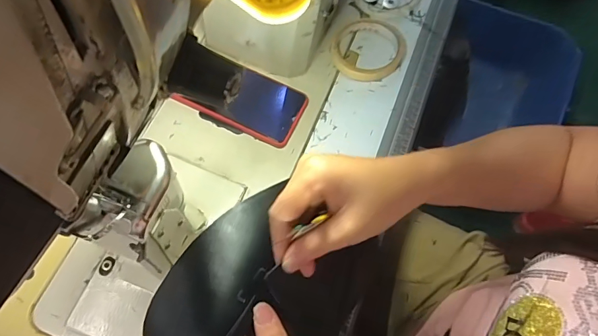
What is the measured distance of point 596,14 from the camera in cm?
168.2

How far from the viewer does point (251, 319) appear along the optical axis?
0.911ft

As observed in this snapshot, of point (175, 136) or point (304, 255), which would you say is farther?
point (175, 136)

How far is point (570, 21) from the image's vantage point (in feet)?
5.556

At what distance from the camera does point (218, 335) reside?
0.941ft

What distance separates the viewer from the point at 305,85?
515 millimetres

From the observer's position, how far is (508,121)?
144.4cm

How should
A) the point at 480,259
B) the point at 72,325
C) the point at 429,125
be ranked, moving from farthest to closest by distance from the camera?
the point at 429,125 → the point at 480,259 → the point at 72,325

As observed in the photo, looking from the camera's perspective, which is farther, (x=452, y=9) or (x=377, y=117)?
(x=452, y=9)

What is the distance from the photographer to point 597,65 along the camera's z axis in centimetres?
176.1

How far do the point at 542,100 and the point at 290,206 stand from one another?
1439 mm

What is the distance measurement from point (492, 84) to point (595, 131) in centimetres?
109.8

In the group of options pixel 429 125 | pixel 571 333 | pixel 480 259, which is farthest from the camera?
pixel 429 125

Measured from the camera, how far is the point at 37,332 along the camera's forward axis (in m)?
0.386

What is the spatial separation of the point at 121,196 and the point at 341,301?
380mm

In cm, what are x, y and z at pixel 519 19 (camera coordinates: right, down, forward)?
(71.1, -48.2, 138.4)

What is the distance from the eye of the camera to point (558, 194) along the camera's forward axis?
0.387 metres

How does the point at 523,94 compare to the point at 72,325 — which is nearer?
the point at 72,325

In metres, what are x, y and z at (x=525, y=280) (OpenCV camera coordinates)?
(0.159, 0.079, 0.303)

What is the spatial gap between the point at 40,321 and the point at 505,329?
404mm

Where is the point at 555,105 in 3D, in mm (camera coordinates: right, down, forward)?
(850, -207, 1430)

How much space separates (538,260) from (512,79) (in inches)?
50.01

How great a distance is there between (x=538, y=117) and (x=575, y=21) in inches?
22.20
